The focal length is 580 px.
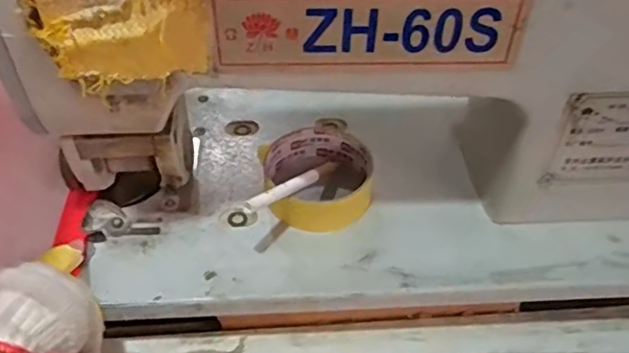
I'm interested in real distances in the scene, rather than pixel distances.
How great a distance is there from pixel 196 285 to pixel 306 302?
74mm

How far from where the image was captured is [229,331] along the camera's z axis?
0.416 meters

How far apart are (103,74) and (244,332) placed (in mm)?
210

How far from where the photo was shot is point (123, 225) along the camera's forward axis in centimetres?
41.1

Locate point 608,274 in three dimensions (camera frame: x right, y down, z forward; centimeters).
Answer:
(19.9, 6.7, 39.0)

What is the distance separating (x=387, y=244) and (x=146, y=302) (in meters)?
0.167

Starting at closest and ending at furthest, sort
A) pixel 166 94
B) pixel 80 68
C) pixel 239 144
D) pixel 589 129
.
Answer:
1. pixel 80 68
2. pixel 166 94
3. pixel 589 129
4. pixel 239 144

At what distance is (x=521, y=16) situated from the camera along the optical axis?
12.08 inches

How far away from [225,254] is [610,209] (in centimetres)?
28.6

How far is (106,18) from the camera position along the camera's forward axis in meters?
0.289

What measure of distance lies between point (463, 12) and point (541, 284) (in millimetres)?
194

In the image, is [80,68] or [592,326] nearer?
[80,68]

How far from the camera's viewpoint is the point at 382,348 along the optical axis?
407mm

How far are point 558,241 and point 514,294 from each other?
5.7 centimetres

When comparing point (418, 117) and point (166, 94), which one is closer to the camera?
point (166, 94)

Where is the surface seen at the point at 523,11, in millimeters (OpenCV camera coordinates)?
(111, -87, 305)

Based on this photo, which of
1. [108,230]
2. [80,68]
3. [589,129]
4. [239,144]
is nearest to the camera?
[80,68]

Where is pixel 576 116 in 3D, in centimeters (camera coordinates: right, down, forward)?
(16.2, -3.7, 35.5)

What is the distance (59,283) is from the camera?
0.299 meters

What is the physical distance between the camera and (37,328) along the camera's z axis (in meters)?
0.280

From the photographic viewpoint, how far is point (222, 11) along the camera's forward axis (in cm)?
29.7

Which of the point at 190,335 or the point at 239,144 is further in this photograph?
the point at 239,144

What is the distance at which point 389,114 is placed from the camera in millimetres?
499
